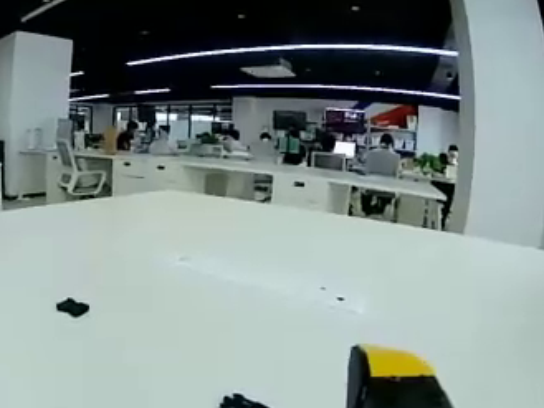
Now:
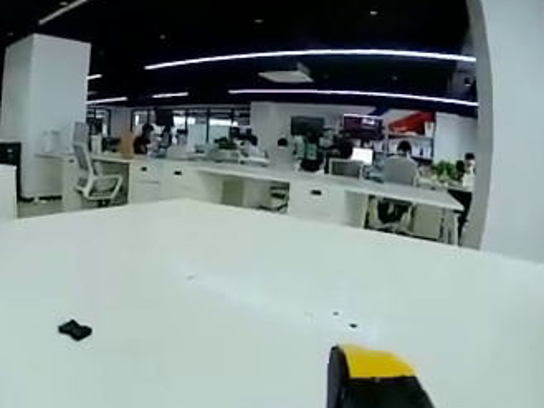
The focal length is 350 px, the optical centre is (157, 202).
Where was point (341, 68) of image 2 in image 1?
[323, 63]
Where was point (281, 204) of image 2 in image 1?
[265, 196]
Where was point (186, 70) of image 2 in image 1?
[168, 66]
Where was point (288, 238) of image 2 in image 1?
[276, 225]
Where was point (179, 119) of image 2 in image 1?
[161, 115]
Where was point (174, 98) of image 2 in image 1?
[156, 94]
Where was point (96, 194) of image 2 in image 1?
[80, 190]
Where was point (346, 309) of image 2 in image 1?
[333, 285]
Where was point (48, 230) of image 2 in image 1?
[35, 221]
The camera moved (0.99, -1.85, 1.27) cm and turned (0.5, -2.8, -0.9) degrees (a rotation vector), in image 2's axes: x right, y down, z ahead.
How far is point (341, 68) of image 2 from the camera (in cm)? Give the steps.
Same point in image 1: (323, 63)
Lens distortion: too large to triangulate
Depth ≈ 453.9 cm
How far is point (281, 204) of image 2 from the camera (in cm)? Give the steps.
Same point in image 1: (265, 196)
Lens distortion: too large to triangulate
Depth ≈ 310.5 cm
